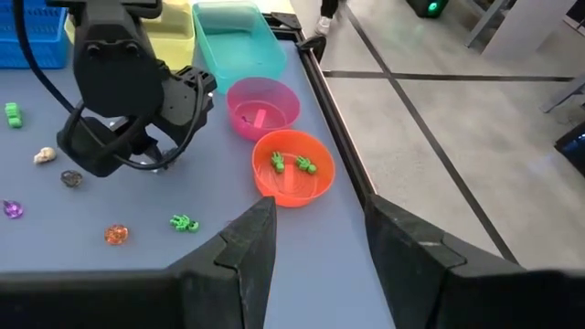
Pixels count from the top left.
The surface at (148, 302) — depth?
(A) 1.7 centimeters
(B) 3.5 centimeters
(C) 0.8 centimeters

(B) 3.5 centimeters

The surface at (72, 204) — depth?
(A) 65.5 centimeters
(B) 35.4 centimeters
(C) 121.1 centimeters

(B) 35.4 centimeters

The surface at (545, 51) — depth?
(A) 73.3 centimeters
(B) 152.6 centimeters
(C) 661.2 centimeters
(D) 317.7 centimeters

(D) 317.7 centimeters

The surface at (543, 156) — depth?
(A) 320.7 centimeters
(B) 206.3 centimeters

(B) 206.3 centimeters

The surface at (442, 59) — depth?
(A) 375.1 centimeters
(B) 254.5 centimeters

(B) 254.5 centimeters

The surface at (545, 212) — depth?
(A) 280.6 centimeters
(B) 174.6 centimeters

(B) 174.6 centimeters

